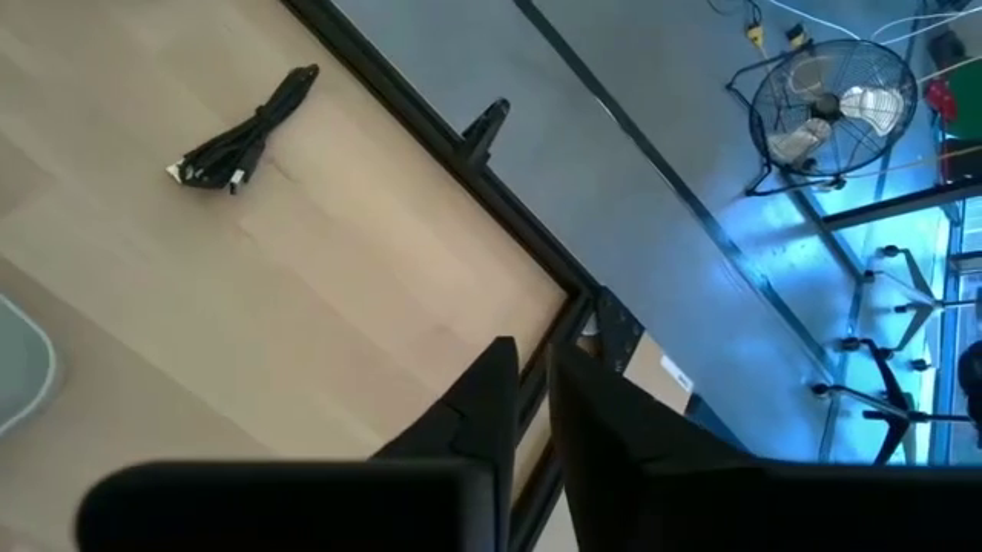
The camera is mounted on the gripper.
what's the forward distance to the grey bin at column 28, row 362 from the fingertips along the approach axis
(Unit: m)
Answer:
About 0.081m, forward only.
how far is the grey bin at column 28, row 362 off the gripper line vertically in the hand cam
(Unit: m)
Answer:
Just 0.050m down.
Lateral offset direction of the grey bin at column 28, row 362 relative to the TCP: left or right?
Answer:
left
